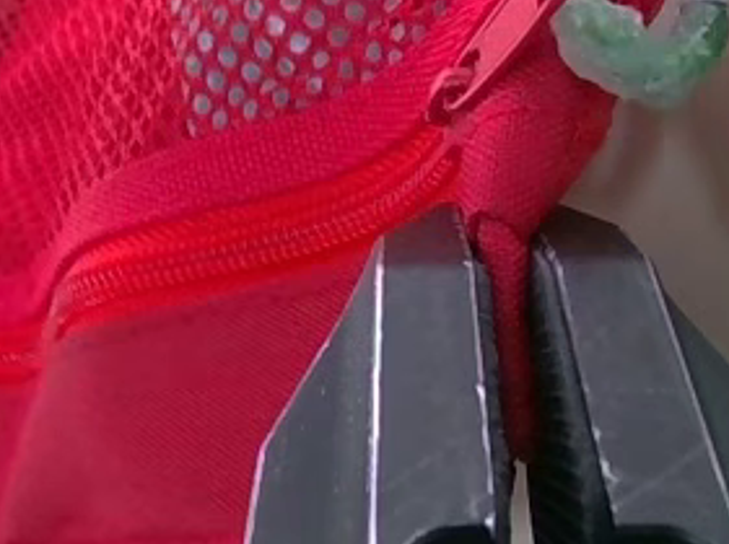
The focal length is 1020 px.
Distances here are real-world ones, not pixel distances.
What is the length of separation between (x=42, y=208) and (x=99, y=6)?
40mm

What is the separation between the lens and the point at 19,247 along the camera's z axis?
161 millimetres

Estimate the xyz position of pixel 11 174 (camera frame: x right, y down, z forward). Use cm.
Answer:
(-6.0, -1.7, 17.1)

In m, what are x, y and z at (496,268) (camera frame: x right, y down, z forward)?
(0.011, 0.000, 0.083)

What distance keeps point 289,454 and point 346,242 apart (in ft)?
0.158

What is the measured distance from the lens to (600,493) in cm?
6.3

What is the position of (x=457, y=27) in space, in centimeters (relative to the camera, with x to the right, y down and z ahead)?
(1.1, -2.9, 11.6)

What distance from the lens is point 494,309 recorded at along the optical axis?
0.257 ft

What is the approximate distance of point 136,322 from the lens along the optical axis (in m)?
0.125

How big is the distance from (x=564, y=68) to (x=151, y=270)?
0.199 feet

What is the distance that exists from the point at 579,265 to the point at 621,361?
11 mm

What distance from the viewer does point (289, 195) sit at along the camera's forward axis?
0.120 metres

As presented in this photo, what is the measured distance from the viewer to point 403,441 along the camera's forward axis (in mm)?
65

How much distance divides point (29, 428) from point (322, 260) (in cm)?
5.1

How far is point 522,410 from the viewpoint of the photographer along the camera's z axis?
7.6 cm

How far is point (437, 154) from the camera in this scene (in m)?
0.105

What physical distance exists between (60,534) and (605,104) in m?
0.086

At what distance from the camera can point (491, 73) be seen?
0.091 metres
